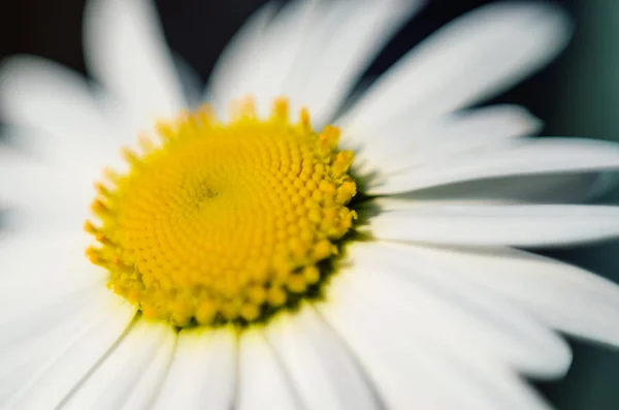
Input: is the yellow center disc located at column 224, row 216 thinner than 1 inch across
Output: Yep
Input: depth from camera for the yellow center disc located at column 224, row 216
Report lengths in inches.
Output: 2.6
